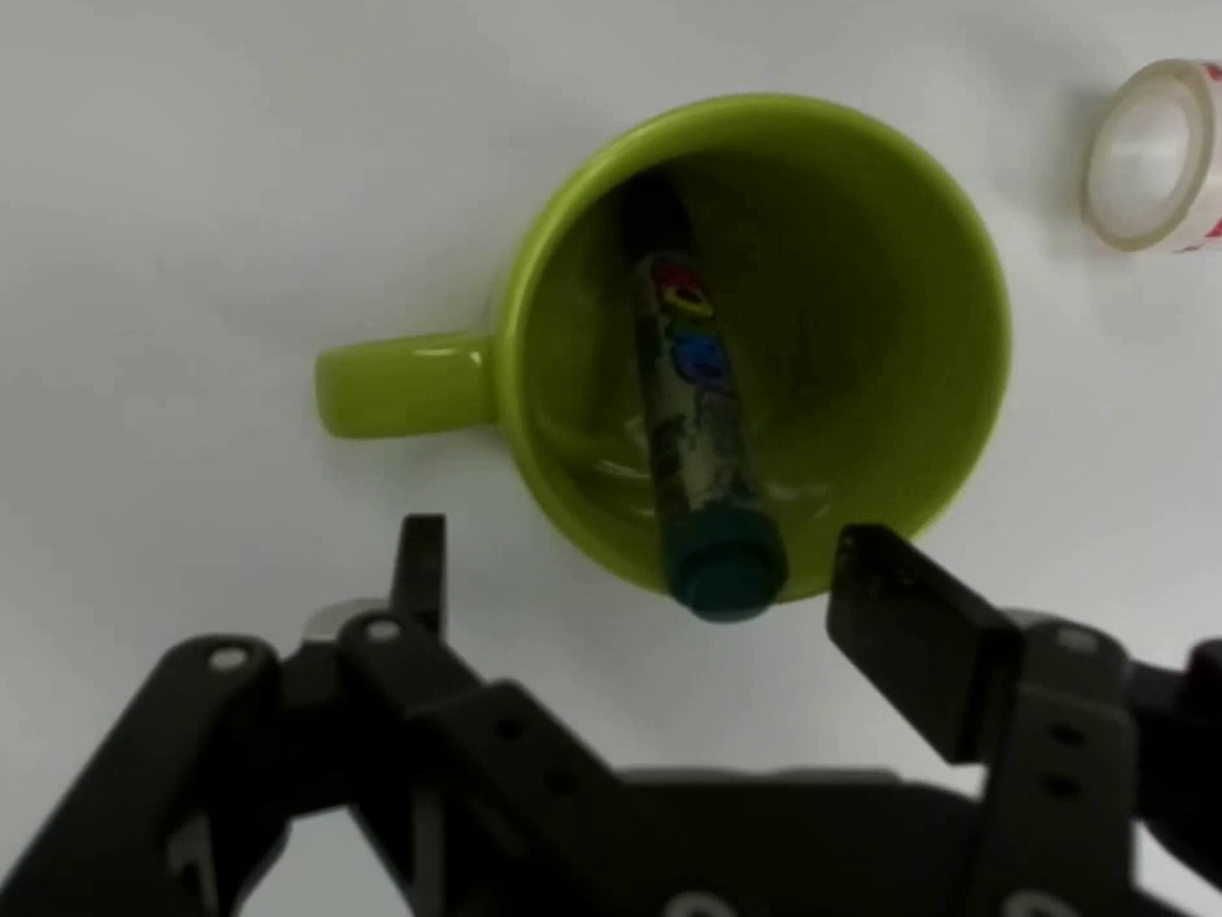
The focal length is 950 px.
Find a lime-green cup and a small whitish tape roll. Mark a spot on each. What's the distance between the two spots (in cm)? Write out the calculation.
Lime-green cup: pixel (846, 250), depth ≈ 19.0 cm
Small whitish tape roll: pixel (1197, 126), depth ≈ 20.5 cm
Difference in the image plane ≈ 8.7 cm
Depth difference = 20.5 - 19.0 = 1.5 cm
Distance = √(difference in the image plane² + depth difference²) = √(8.7² + 1.5²) = 8.8 cm
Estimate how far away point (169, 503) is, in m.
0.253
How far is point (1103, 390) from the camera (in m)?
0.252
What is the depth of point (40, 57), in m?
0.233
